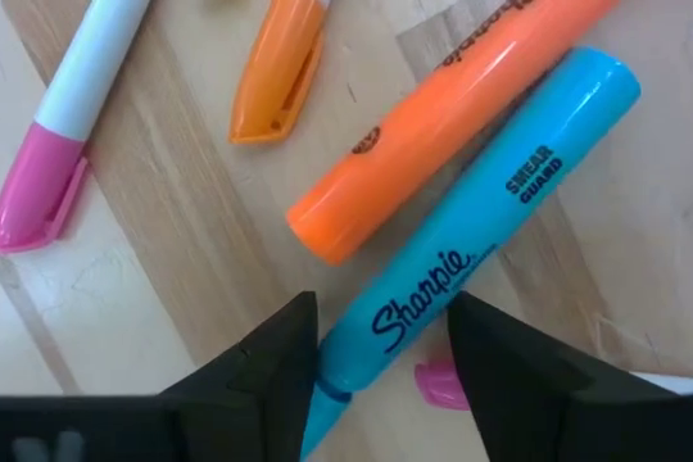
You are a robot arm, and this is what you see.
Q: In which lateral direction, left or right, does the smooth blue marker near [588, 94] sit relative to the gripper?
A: Right.
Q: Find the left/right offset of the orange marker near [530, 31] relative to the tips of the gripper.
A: Right: 0.028 meters.
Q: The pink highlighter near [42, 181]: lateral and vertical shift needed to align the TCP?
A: Left: 0.089 meters and up: 0.030 meters.
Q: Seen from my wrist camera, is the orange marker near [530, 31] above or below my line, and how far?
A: Up: 0.064 meters.
